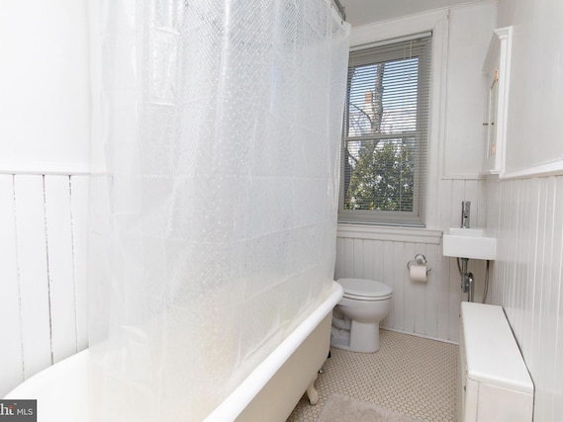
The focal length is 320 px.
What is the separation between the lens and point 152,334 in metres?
0.85

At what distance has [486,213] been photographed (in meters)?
2.27

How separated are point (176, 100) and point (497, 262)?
1911 mm

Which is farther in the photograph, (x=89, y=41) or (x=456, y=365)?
(x=456, y=365)

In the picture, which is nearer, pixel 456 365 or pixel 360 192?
pixel 456 365

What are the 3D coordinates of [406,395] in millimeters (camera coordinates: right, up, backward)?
(711, -1054, -1792)

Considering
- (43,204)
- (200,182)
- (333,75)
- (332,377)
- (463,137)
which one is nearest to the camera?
(200,182)

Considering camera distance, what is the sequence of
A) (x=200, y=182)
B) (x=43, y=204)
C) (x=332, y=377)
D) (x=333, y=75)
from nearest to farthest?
(x=200, y=182), (x=43, y=204), (x=333, y=75), (x=332, y=377)

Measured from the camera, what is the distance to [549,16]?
102 centimetres

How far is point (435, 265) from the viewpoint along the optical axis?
2469 millimetres

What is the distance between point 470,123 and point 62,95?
2.50 metres

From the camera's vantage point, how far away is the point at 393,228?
8.44ft

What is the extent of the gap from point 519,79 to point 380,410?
1.74 meters

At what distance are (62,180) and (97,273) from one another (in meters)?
0.34

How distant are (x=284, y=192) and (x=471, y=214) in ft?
5.95

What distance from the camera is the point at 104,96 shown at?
3.07 feet

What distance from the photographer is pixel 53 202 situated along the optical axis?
104 centimetres

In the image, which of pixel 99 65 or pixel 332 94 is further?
pixel 332 94

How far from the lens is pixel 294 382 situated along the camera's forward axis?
138 cm

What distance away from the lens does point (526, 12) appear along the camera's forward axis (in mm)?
1323

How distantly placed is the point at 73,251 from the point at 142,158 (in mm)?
501

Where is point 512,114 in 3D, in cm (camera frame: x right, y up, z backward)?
(112, 47, -152)

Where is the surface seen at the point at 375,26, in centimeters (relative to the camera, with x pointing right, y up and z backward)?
(78, 153, -260)
